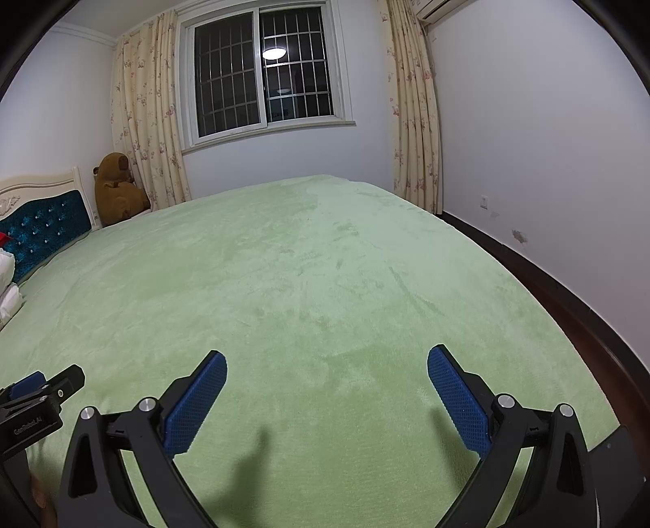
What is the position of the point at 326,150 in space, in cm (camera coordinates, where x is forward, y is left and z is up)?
(190.0, 1.5, 110.2)

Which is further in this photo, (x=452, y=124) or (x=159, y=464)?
(x=452, y=124)

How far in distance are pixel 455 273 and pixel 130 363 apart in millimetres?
363

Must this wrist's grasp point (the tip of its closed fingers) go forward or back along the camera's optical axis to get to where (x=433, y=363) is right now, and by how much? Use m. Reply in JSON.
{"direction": "back", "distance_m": 0.021}

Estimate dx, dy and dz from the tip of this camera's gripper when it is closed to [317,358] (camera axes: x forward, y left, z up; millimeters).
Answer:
(49, 9, -20)

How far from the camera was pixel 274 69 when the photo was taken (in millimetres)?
1730

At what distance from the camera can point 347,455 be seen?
11.1cm

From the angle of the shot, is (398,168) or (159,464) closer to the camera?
(159,464)

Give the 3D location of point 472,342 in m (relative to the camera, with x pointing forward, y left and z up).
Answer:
(0.171, -0.114, -0.048)

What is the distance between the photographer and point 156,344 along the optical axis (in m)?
0.203

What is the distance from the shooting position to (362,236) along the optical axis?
1.284 feet

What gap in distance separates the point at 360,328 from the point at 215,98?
8.566ft

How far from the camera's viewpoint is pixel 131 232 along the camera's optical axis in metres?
0.824

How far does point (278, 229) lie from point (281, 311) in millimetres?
285

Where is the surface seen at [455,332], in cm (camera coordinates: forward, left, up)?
(18.4, -10.5, -4.2)

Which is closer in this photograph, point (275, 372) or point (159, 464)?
point (159, 464)

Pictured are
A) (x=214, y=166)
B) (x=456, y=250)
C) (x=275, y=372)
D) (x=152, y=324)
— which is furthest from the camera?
(x=214, y=166)

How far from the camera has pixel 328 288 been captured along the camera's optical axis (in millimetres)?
264

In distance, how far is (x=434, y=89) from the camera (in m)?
1.563

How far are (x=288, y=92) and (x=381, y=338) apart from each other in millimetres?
2514

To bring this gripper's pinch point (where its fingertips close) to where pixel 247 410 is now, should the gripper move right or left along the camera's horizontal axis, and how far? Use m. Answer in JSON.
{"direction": "left", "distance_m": 0.053}

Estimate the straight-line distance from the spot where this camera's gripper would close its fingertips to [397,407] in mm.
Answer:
57

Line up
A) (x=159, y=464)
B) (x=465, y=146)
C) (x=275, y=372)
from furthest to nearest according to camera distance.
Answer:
(x=465, y=146), (x=275, y=372), (x=159, y=464)

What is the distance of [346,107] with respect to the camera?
174.8cm

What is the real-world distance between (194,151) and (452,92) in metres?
2.230

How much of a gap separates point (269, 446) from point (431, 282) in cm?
22.1

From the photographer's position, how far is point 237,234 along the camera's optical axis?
19.60 inches
